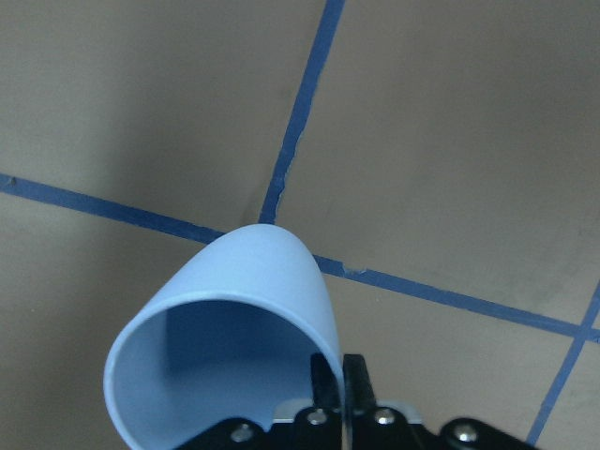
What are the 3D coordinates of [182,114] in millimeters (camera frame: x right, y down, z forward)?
(-66, -61, 238)

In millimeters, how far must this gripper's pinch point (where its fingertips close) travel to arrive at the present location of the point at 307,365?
36

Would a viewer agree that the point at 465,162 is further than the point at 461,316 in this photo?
No

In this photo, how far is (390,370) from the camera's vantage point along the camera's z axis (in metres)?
0.293

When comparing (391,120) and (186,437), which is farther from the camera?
(391,120)

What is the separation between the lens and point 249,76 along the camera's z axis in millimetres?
238

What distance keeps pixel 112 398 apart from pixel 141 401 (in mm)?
16

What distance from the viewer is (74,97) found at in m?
0.228

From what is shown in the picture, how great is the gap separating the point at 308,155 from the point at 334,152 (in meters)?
0.015

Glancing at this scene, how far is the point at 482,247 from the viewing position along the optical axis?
28.3 cm

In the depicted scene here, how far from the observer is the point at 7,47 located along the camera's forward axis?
0.218 metres

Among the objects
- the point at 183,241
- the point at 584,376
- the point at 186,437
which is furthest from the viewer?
the point at 584,376

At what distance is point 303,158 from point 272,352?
0.111 m

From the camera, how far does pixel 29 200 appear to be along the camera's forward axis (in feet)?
0.774

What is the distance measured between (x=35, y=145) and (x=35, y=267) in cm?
6.8

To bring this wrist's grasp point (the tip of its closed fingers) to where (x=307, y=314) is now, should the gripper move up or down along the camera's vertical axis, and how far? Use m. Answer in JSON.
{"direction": "up", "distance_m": 0.031}

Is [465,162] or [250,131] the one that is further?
[465,162]

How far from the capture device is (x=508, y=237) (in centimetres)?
28.4

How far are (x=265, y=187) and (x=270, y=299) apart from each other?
13.3cm

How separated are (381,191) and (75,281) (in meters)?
0.186

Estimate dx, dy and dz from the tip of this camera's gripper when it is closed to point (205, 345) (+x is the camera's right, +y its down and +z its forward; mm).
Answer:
(-55, -5, 33)

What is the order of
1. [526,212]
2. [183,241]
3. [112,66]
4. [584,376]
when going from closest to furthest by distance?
[112,66], [183,241], [526,212], [584,376]

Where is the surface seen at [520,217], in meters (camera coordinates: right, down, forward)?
(0.141, -0.006, 0.282)

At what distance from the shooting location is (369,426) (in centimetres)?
11.0

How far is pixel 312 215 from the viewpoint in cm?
26.1

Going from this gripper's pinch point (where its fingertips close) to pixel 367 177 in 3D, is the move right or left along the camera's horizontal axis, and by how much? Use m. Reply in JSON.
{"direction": "right", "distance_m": 0.026}

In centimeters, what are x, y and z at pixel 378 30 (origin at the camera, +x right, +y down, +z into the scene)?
(4.2, -11.0, 24.3)
